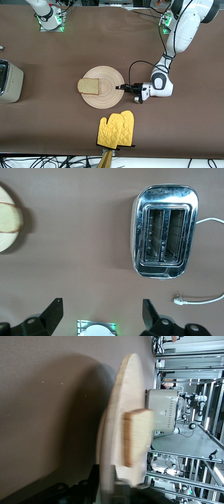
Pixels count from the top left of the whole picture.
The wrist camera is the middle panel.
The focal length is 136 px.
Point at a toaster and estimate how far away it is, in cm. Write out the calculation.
Location: (164, 231)
Edge pixels: (133, 266), (195, 191)
Apparent size = sqrt((195 - 133)^2 + (266 - 191)^2) = 97 px
Real size ≈ 23.9 cm
Depth = focal length * real size / apparent size = 136 * 23.9 / 97 = 33.5 cm
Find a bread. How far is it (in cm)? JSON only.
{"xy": [10, 217], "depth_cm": 51.4}
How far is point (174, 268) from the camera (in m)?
0.38
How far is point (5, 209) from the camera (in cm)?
50.9
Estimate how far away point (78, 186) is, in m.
0.50
